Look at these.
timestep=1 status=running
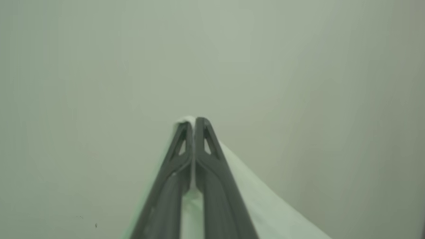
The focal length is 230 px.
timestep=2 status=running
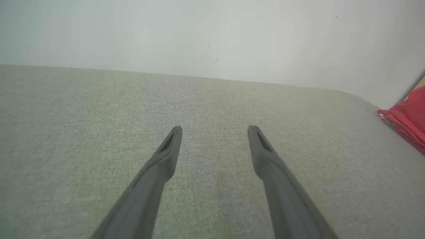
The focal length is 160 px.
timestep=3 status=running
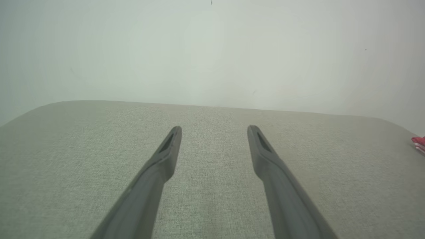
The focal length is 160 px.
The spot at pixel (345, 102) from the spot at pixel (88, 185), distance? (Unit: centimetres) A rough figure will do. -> around 86 cm
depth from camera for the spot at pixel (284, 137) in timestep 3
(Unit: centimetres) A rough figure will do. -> around 30 cm
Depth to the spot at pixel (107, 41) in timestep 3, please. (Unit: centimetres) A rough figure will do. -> around 44 cm
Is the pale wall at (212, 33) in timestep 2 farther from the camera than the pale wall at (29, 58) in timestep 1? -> yes
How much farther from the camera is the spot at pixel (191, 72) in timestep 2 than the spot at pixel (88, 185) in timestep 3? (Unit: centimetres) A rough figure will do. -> 31 cm
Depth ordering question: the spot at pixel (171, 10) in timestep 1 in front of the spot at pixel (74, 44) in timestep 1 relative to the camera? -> no
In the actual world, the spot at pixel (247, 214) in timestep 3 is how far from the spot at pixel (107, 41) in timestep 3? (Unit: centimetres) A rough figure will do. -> around 54 cm
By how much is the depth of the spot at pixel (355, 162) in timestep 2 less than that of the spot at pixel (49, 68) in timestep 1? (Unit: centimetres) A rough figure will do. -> 17 cm
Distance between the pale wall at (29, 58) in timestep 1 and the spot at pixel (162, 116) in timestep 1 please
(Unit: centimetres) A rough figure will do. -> around 25 cm
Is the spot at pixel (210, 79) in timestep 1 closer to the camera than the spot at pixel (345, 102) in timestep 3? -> yes
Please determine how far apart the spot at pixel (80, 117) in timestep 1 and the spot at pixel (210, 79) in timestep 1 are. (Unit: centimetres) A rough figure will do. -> around 27 cm
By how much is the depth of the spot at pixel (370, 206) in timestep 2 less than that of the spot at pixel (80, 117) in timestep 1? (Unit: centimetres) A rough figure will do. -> 25 cm
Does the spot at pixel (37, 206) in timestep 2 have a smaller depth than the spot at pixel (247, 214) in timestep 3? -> yes
